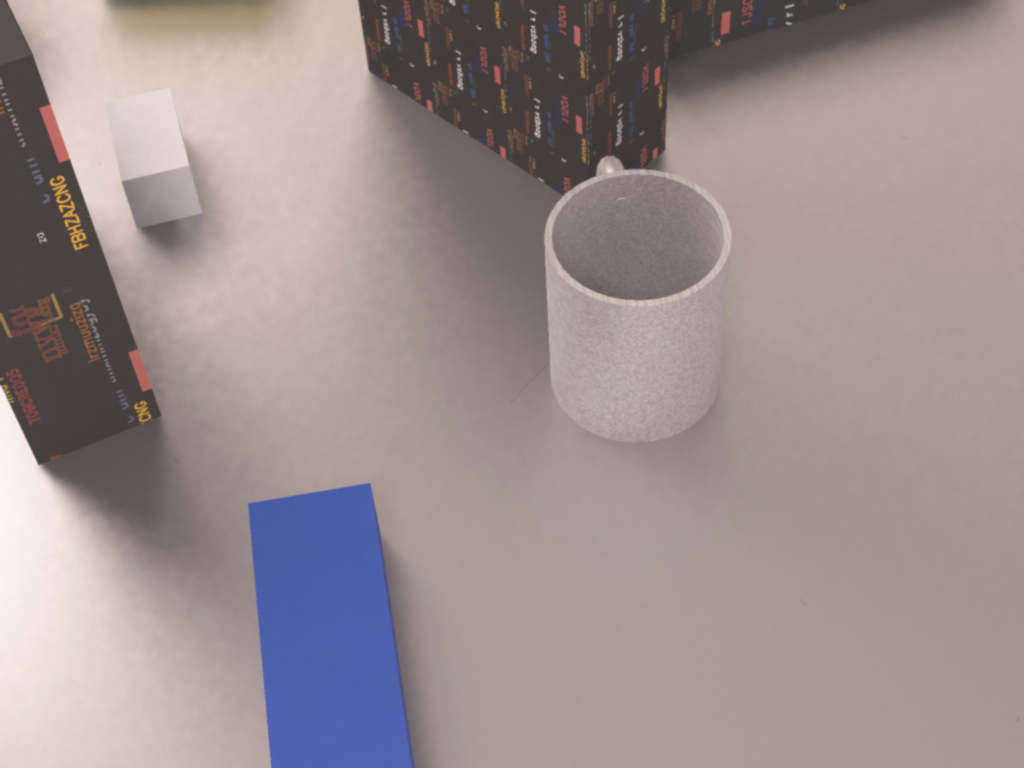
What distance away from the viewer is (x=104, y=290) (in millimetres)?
678

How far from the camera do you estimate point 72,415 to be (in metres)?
0.72

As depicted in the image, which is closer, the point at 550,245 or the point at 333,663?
the point at 333,663

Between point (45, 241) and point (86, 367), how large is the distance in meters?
0.08

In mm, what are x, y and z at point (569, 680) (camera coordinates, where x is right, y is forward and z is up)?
(23, 658, -118)

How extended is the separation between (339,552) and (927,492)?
0.826 ft

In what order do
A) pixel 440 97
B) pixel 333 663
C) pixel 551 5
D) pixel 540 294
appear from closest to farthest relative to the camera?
pixel 333 663 < pixel 551 5 < pixel 540 294 < pixel 440 97

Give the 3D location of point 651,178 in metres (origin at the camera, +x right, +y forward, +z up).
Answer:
(0.059, 0.702, 0.087)

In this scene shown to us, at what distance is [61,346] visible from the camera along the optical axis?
689 mm

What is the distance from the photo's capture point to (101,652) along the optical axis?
0.68 metres

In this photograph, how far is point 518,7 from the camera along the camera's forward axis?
0.75 meters

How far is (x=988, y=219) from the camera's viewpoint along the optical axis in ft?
2.63

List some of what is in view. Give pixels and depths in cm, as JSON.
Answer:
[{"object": "mug", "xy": [635, 343], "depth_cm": 67.4}]

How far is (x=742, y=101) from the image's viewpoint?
2.821 feet

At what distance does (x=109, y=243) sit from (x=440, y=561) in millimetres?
255

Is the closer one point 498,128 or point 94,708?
point 94,708

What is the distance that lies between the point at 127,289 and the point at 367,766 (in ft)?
1.00

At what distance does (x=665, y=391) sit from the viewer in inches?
27.63
